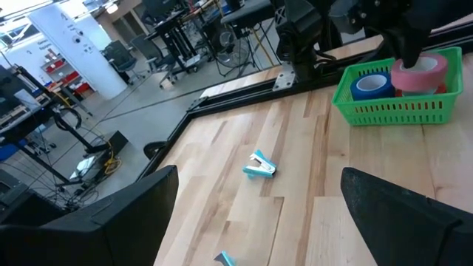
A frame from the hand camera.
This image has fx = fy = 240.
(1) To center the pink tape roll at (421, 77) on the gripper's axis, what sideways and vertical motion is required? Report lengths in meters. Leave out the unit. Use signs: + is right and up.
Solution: [0.230, 0.020]
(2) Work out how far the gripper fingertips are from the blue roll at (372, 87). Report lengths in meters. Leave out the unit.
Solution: 0.370
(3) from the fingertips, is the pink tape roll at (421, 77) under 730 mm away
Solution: Yes.
